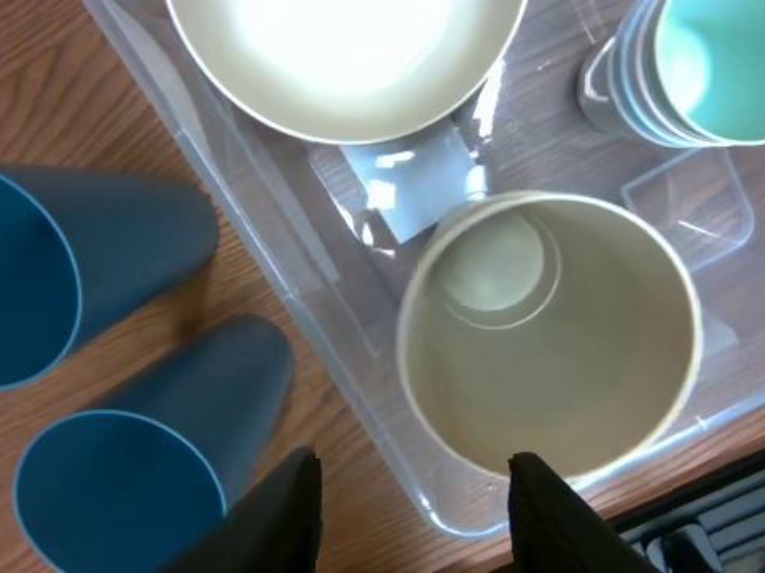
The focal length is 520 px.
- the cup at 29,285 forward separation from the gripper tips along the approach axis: 17.0 centimetres
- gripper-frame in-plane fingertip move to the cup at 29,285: 20.4 centimetres left; 4.5 centimetres down
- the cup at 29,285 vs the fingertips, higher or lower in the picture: higher
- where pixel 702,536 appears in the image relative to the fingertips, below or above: below
